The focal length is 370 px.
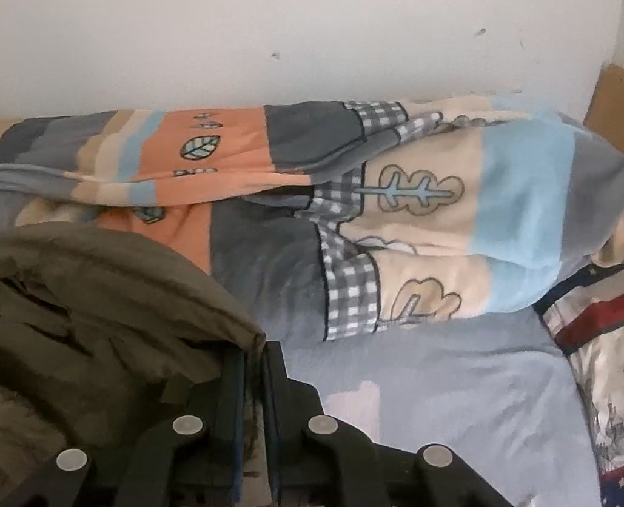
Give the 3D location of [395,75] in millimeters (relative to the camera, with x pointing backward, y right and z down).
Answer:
(-705, 187, -366)

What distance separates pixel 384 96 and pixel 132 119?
0.503 m

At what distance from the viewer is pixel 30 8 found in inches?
19.73

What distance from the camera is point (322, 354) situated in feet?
1.288

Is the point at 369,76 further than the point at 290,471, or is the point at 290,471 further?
the point at 369,76

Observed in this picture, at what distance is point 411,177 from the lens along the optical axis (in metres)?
0.432

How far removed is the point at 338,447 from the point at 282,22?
2.417 ft

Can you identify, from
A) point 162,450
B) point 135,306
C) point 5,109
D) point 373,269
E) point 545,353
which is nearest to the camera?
point 162,450

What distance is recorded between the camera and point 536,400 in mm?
377

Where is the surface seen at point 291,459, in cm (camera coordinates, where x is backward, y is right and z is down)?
(-7.2, -0.3, 4.4)

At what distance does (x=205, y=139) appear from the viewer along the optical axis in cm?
46.0

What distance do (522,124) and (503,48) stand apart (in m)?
0.416

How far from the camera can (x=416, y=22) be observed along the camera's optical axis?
24.88 inches

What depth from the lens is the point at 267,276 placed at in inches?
14.41

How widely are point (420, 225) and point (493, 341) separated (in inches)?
7.56

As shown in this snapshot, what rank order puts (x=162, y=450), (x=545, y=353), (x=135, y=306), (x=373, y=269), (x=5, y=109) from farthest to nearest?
(x=5, y=109) → (x=545, y=353) → (x=373, y=269) → (x=135, y=306) → (x=162, y=450)

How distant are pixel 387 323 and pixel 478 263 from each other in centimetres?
11.9

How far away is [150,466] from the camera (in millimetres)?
60

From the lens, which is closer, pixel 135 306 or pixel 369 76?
pixel 135 306

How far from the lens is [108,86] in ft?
2.155

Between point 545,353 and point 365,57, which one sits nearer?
point 545,353

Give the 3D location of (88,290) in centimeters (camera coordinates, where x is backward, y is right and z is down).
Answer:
(-11.6, -7.9, 1.4)

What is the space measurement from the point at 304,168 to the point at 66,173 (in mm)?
294
